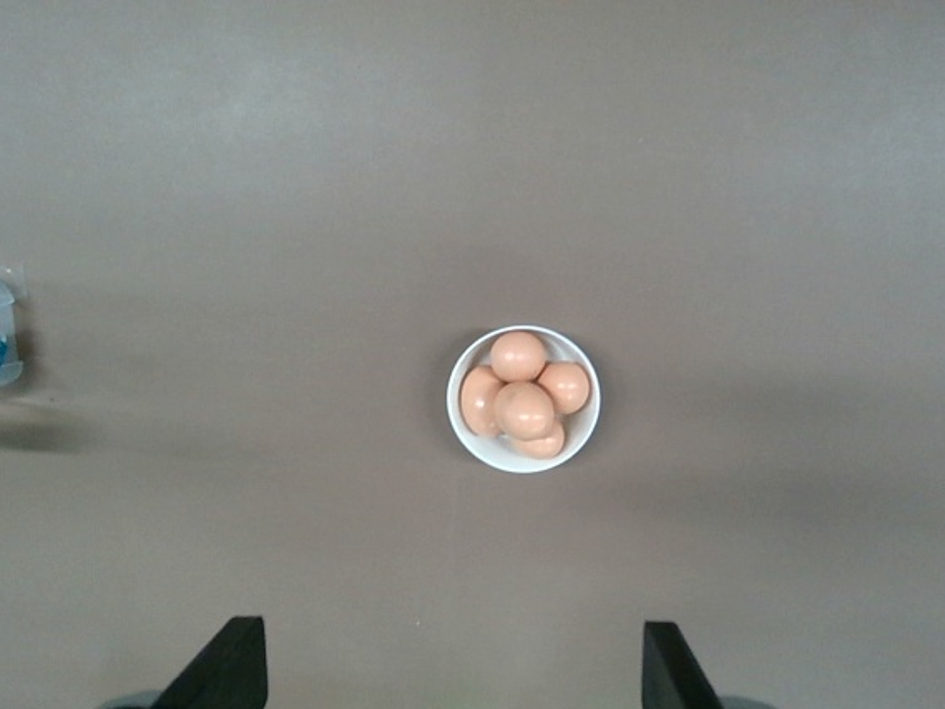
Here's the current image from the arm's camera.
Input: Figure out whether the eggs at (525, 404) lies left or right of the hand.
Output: Right
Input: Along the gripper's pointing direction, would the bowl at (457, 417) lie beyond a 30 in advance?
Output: No
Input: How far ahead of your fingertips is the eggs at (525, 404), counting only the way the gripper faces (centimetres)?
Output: ~31.9 cm
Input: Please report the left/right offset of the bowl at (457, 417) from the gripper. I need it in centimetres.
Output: 2.2 cm to the left
